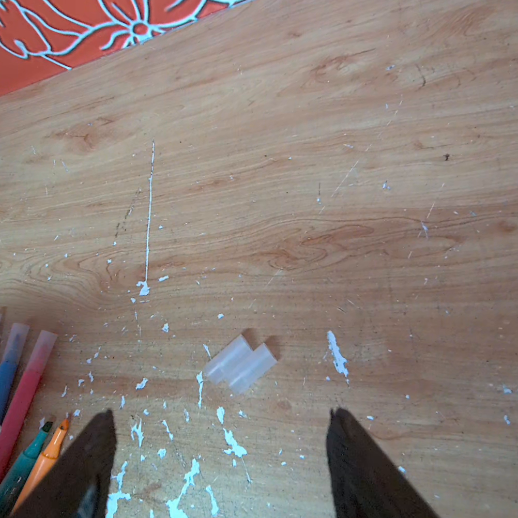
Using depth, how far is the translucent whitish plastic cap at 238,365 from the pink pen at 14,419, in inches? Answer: I'd say 8.3 inches.
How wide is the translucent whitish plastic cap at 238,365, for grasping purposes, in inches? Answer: Somewhere near 1.5 inches.
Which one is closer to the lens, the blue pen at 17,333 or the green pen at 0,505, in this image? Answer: The green pen sits closer.
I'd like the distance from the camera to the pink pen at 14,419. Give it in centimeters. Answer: The pink pen at 14,419 sits about 30.3 centimeters away.
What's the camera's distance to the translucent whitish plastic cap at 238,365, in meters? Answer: Somewhere near 0.246 meters.
